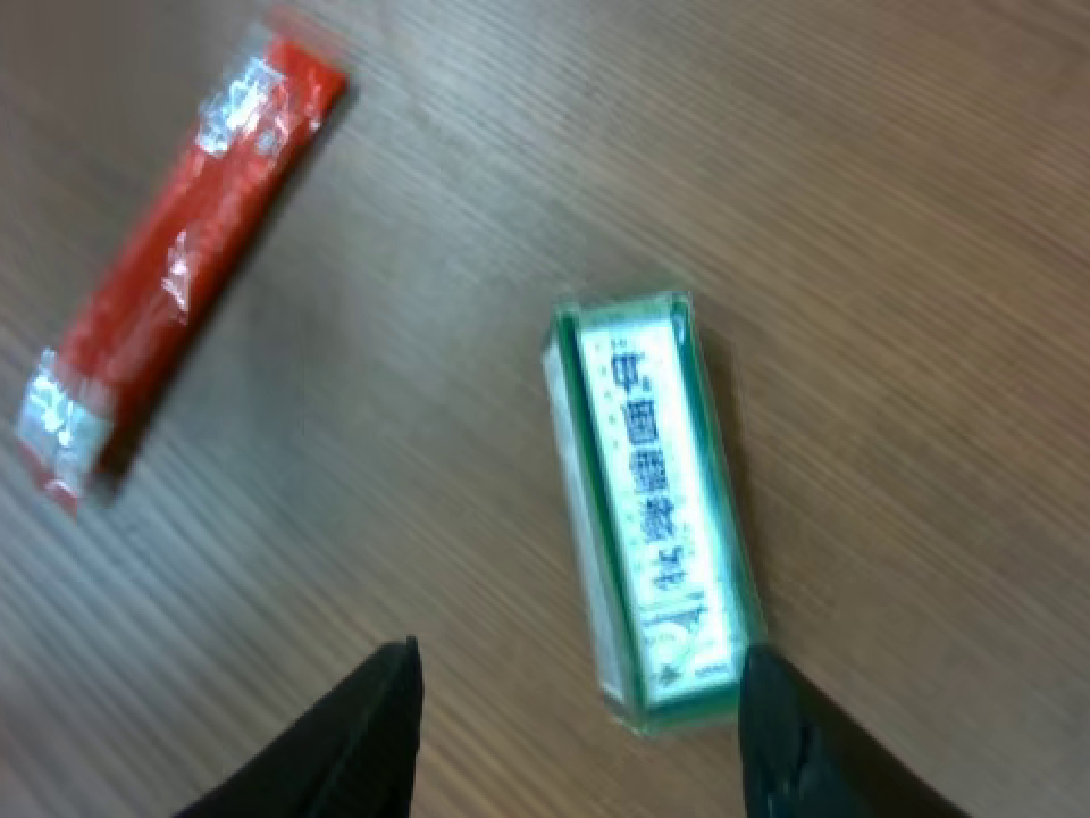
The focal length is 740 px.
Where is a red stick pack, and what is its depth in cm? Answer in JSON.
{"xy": [98, 376], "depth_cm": 21.4}
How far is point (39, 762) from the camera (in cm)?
21.9
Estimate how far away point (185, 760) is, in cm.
21.0
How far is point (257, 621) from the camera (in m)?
0.209
